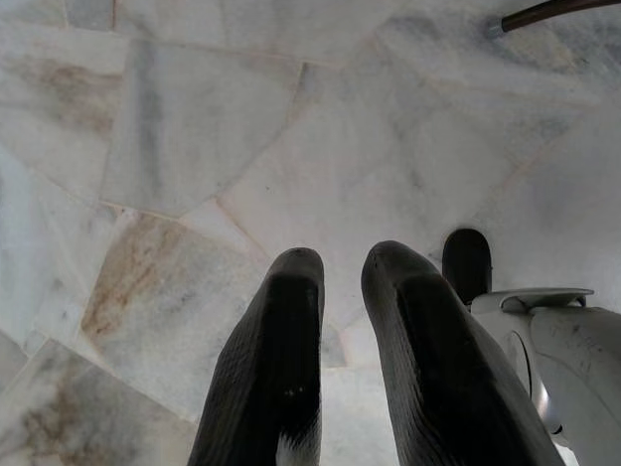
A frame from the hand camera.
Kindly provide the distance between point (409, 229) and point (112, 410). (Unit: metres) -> Straight line: 0.64 metres.
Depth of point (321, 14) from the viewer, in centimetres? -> It's 69 centimetres away.
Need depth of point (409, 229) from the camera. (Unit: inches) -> It's roughly 26 inches from the lens.
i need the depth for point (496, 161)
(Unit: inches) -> It's roughly 25 inches from the lens.
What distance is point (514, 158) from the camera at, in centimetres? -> 63 centimetres or so.
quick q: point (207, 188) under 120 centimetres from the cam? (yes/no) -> Yes.
